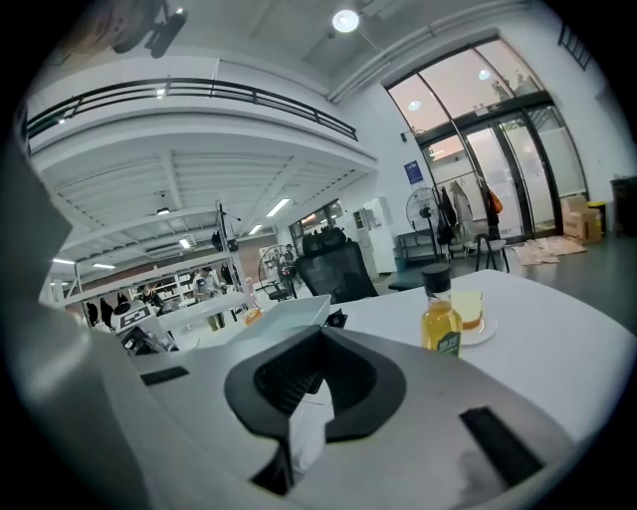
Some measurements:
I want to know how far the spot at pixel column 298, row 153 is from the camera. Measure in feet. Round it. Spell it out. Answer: Seven feet.
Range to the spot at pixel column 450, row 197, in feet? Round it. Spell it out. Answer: Seven feet.
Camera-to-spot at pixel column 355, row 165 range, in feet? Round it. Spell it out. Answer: Nine feet.
